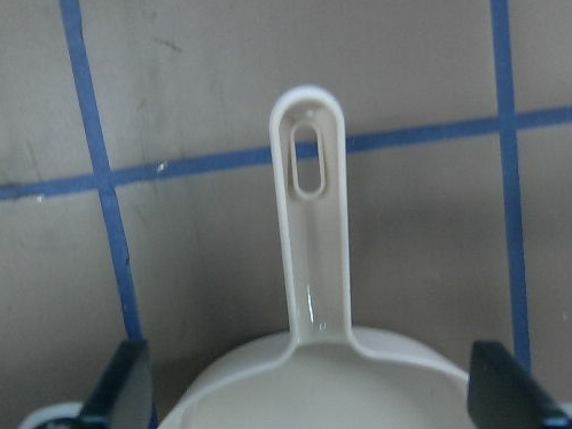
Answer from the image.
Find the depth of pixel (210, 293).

About 0.321 m.

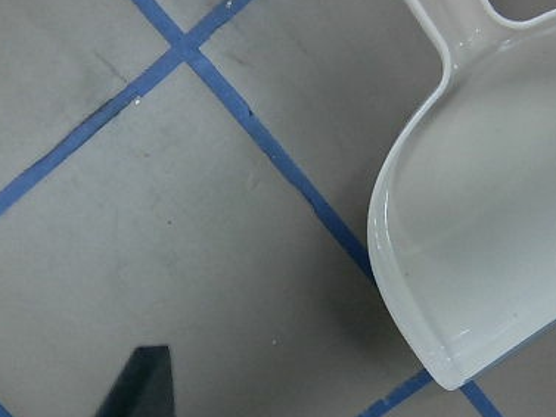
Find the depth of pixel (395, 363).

About 0.409 m.

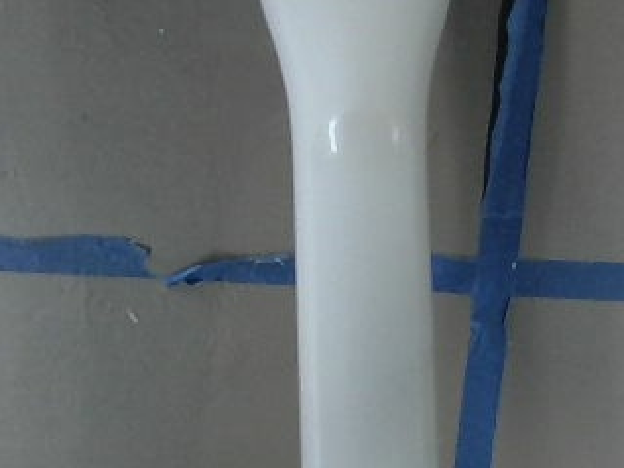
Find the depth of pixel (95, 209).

About 0.217 m.

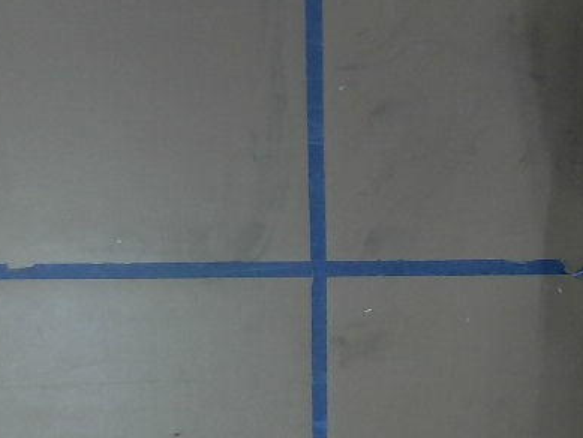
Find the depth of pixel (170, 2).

About 0.410 m.

